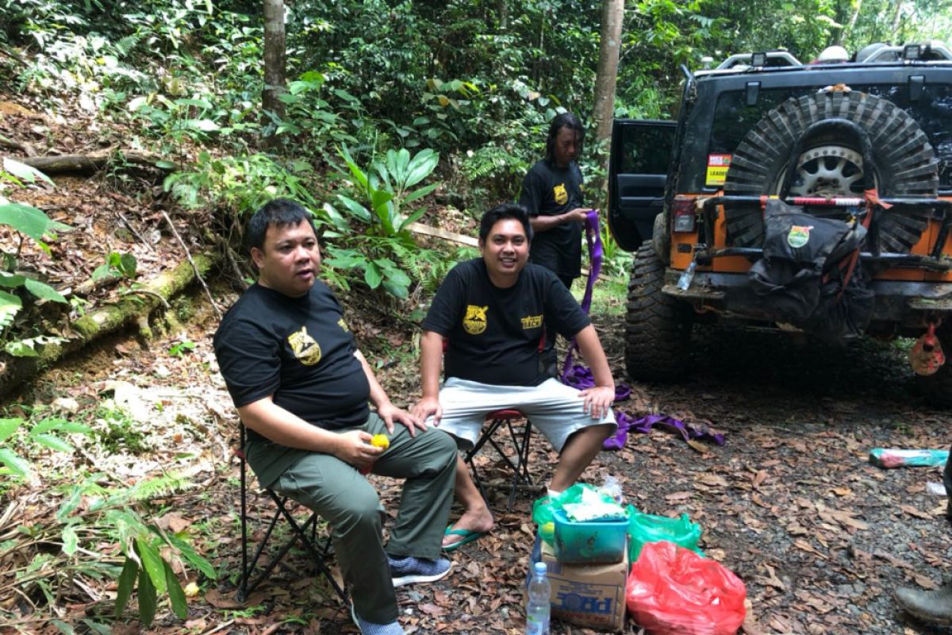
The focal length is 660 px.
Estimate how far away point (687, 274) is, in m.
4.047
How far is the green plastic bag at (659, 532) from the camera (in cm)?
262.1
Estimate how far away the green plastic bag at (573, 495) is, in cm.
240.6
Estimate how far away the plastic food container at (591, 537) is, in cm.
223.0
